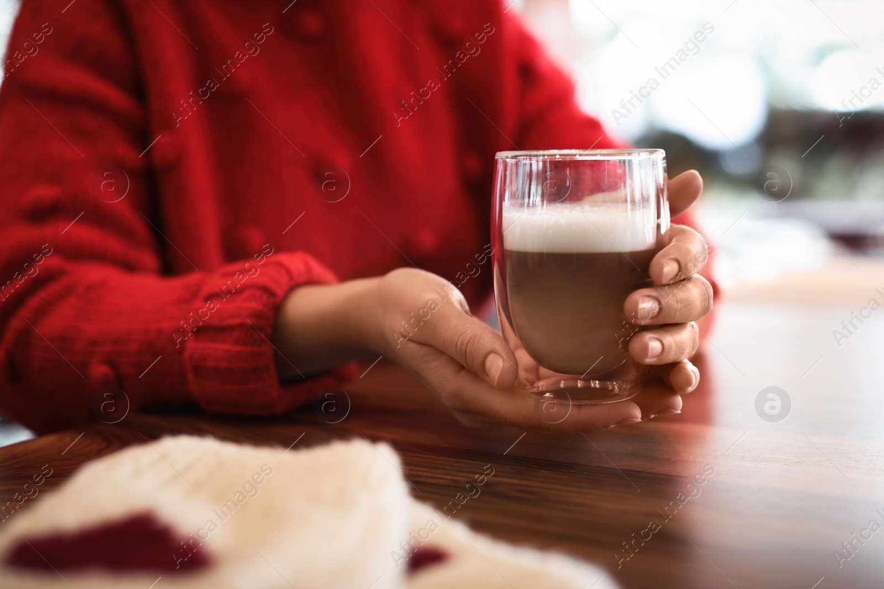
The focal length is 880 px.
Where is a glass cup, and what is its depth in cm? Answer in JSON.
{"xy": [574, 264], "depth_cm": 40.6}
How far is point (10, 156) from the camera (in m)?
0.563
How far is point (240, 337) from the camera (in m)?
0.471
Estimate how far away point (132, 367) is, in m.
0.495
